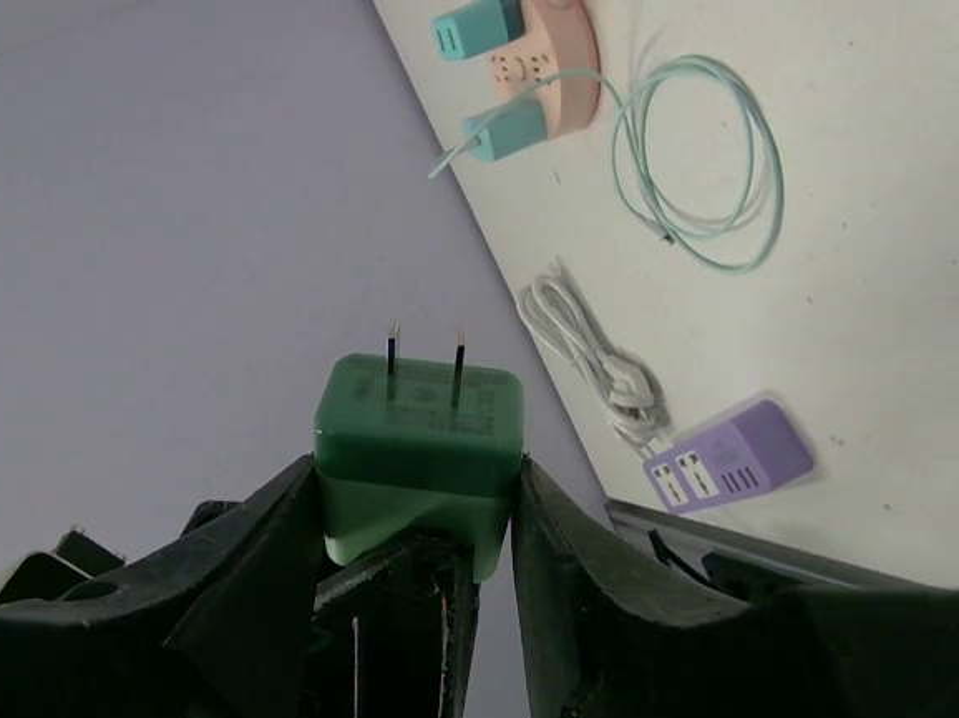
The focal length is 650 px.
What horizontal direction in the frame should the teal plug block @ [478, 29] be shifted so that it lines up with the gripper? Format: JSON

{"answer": "left"}

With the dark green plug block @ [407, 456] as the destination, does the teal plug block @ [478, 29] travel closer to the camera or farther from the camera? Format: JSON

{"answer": "closer"}

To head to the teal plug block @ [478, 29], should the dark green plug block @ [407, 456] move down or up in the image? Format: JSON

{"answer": "up"}

